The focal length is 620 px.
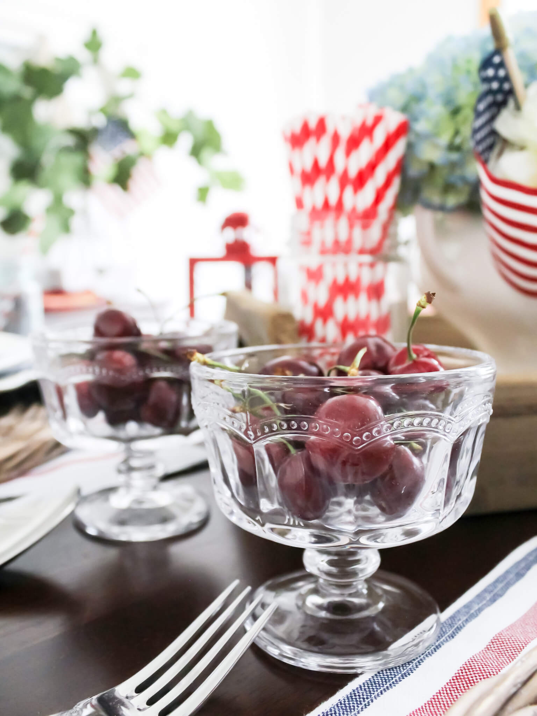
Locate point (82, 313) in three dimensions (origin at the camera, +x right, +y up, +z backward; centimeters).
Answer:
(-34, 8, -112)

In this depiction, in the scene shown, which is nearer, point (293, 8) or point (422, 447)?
point (422, 447)

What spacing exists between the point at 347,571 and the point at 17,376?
0.39m

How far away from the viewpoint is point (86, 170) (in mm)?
1012

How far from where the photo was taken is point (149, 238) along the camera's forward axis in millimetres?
2180

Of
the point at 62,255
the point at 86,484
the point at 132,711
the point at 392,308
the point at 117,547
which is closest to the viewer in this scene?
the point at 132,711

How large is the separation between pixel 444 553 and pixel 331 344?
14 cm

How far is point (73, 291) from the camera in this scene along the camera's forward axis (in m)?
1.28

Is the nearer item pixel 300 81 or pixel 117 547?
pixel 117 547

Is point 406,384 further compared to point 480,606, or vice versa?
point 480,606

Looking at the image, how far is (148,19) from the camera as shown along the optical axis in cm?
204

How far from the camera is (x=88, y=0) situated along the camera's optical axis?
186 cm

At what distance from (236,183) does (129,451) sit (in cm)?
83

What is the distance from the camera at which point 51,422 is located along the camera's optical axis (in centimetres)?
41

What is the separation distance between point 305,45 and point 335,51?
0.53ft

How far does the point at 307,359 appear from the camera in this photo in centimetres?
32

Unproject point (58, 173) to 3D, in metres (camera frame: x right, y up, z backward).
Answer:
(-0.33, 0.29, -0.98)

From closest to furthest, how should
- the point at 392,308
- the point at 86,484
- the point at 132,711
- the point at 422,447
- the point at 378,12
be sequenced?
the point at 132,711 → the point at 422,447 → the point at 86,484 → the point at 392,308 → the point at 378,12

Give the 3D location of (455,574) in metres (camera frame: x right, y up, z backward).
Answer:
(0.10, -0.11, -0.33)

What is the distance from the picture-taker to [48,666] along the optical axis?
25 centimetres

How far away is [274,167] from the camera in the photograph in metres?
2.62

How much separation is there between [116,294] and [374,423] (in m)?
1.20

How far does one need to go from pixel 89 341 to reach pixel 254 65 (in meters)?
2.34
